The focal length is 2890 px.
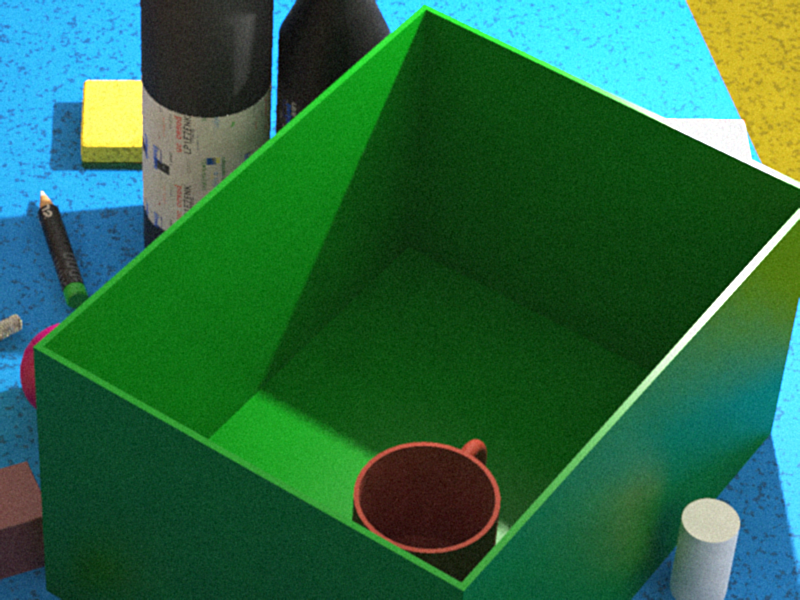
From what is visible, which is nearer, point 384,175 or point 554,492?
point 554,492

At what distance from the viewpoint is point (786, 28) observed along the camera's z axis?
12.299ft

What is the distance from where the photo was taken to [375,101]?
1.902m

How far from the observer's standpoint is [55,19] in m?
2.222

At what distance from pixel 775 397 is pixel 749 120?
1.731 m

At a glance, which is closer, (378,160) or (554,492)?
(554,492)

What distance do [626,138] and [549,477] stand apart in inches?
9.08

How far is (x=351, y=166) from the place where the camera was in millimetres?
1916

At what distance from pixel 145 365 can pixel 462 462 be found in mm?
206

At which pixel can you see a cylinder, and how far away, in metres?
[704, 551], 1.799 metres

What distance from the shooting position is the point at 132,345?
1763 millimetres

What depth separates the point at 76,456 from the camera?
1.709 m

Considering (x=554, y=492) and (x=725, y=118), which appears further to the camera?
(x=725, y=118)

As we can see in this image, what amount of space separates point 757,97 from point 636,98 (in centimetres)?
148.6

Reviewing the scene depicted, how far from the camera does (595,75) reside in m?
2.207

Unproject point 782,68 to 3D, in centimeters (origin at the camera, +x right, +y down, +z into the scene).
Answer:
(48.9, -29.6, 369.1)

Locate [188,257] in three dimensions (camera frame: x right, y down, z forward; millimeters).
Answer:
(-130, -26, 1774)

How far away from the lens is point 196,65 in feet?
6.180
